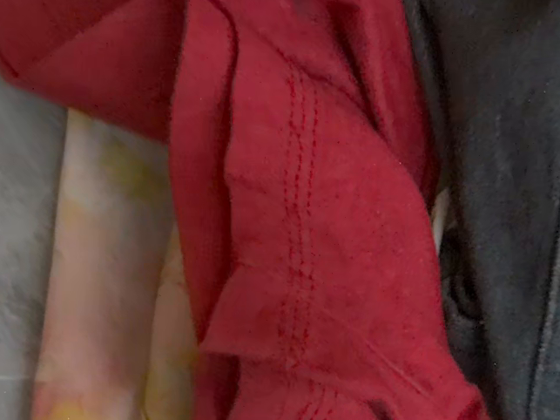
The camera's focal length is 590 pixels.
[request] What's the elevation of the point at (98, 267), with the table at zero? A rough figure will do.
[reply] Roughly 0.02 metres
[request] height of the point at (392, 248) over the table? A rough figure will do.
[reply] Roughly 0.06 metres
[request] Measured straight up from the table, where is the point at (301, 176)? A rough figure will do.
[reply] Roughly 0.06 metres
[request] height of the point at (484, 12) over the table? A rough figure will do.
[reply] Roughly 0.10 metres
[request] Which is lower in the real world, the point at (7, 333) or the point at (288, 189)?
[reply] The point at (7, 333)
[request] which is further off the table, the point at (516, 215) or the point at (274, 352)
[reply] The point at (516, 215)
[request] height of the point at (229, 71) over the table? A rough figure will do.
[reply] Roughly 0.06 metres
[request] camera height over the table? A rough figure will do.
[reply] Roughly 0.18 metres
